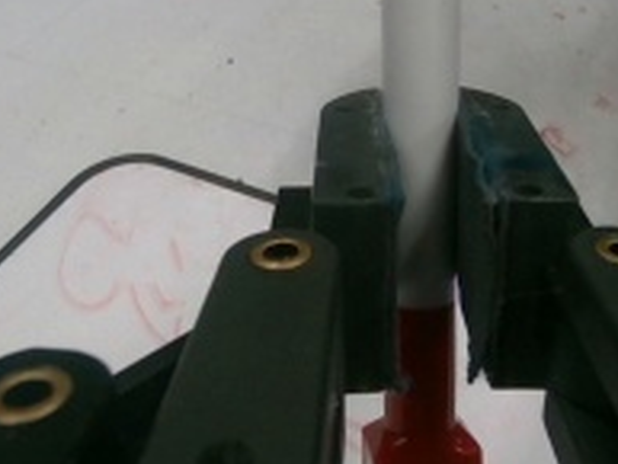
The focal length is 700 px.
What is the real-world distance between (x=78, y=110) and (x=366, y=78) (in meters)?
0.099

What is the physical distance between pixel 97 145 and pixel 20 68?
56 millimetres

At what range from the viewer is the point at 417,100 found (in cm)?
8.0

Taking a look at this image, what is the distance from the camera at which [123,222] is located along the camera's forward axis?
20.1 cm

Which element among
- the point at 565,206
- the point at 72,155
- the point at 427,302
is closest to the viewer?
the point at 565,206

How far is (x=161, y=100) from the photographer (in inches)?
9.51

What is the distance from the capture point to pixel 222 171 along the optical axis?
21.7cm

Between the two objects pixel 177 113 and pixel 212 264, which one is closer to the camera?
pixel 212 264

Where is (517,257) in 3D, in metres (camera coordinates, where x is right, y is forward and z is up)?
(0.022, 0.070, -0.003)

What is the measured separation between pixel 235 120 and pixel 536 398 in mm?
132

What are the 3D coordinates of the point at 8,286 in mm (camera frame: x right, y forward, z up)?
(-77, 188, -14)

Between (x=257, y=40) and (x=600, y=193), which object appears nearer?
(x=600, y=193)

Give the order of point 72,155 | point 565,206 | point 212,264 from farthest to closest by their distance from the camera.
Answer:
point 72,155, point 212,264, point 565,206

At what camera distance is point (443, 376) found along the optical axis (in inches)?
3.71

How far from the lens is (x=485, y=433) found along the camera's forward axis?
6.03 inches

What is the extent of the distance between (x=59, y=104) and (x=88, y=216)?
2.34 inches

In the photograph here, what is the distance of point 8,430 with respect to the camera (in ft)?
0.177

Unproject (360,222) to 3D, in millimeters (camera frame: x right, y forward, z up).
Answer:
(5, 71, 1)

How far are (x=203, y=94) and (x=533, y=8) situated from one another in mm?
137

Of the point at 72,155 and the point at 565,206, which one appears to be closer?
the point at 565,206

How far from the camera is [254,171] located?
216 millimetres

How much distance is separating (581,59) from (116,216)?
17.2 centimetres

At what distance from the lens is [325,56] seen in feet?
0.835
